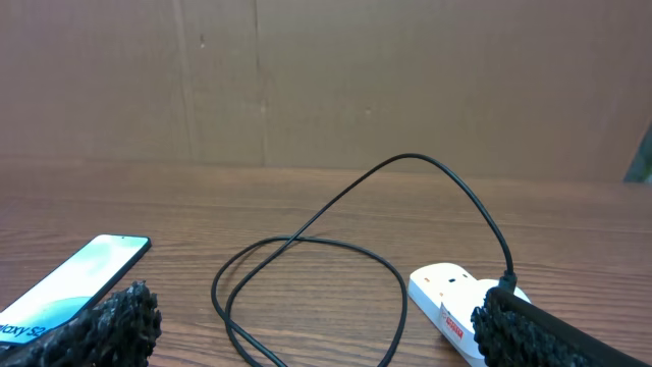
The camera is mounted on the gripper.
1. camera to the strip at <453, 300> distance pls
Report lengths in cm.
It's 26.7 cm away.
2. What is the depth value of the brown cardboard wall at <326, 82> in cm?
Its depth is about 57.8 cm.
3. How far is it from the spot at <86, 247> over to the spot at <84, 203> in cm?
Around 14.7 cm.
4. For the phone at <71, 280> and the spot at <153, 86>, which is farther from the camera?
The spot at <153, 86> lies farther out.
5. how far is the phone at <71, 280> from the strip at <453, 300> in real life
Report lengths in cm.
Straight line: 38.3 cm.
